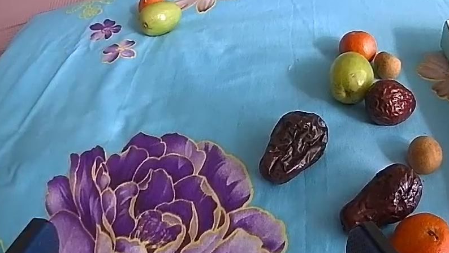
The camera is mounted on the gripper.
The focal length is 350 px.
If the camera wanted to lean toward the small brown fruit located at <424, 154>, which way would it lean, left or right? Format: JSON
=> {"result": "right"}
If you stood behind the camera looking the way it points, which hand would be on the side of the small orange located at <424, 240>: left or right? Format: JSON
=> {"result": "right"}
To fix the centring error on the small brown fruit located at <424, 154>, should the camera be rotated right or left? Format: JSON
=> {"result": "right"}
